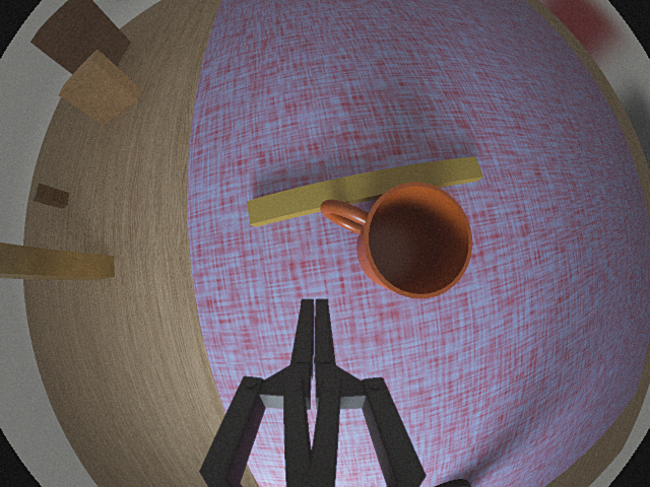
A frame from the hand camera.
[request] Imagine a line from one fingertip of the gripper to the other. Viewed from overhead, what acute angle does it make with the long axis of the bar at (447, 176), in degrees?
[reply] 12 deg
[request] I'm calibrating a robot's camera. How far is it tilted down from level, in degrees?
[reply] 83 deg
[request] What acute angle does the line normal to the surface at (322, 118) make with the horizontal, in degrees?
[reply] 90 deg
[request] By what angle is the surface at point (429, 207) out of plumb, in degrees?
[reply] 0 deg
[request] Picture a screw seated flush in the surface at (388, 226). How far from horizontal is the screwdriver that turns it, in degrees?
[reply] 90 deg
